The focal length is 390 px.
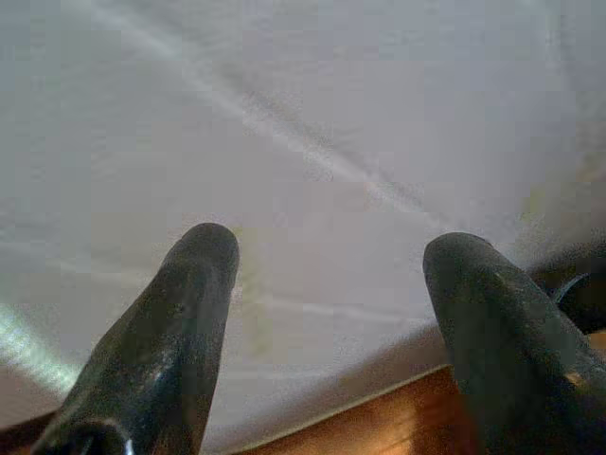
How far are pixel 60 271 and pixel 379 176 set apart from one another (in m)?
0.187

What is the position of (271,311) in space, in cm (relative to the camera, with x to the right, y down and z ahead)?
(-2.6, 6.6, 31.0)

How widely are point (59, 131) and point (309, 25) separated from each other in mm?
106

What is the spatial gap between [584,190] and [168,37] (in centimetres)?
39.7

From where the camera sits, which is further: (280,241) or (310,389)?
(310,389)

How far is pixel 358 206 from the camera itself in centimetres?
24.9

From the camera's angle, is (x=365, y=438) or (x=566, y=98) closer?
(x=566, y=98)

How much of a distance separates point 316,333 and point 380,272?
0.313 ft

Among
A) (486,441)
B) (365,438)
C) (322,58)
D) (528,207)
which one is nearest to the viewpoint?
(486,441)

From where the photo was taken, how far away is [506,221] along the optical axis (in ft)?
1.153

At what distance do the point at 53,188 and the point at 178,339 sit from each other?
0.466 feet

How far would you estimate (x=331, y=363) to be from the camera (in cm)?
45.6

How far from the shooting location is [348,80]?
17.6 centimetres

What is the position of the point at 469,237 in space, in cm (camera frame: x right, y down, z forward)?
(4.0, 0.2, 9.2)

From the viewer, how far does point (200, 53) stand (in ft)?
0.477

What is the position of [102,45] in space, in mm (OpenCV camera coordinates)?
(-70, -64, 134)

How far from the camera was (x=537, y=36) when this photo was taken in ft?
0.654

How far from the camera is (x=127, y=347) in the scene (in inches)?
2.34

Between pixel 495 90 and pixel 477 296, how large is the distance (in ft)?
0.612

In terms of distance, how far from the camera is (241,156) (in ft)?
0.615

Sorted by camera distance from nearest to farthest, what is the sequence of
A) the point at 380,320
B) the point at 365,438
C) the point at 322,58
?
the point at 322,58 < the point at 380,320 < the point at 365,438

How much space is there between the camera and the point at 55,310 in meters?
0.224

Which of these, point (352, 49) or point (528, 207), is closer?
point (352, 49)
